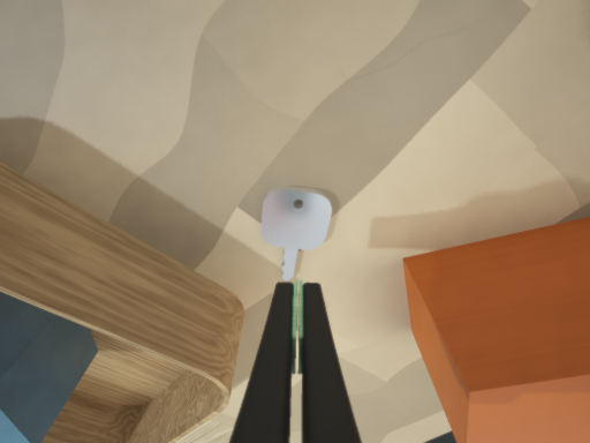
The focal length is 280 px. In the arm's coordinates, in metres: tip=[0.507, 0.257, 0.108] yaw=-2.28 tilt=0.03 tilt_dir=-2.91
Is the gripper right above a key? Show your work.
Key: at (294, 222)
Going straight down, the gripper lands at: (297, 239)
Gap right in the picture ≈ -0.002 m
Gap up in the picture ≈ 0.008 m
Picture right, in the arm's axes = (cos(yaw), sin(yaw)) = (cos(-2.28), sin(-2.28)) = (-0.651, -0.759)
Picture up, in the arm's axes = (-sin(yaw), cos(yaw)) = (0.759, -0.651)
Move = gap right × picture right + gap up × picture up = -0.002 × (-0.651, -0.759) + 0.008 × (0.759, -0.651) = (0.007, -0.004) m
New position = tip + move = (0.507, 0.257) + (0.007, -0.004) = (0.514, 0.253) m
Length of the move = √(0.007² + (-0.004)²) = 0.008 m
Lined up (within 0.02 m)? 0.008 < 0.02, so yes
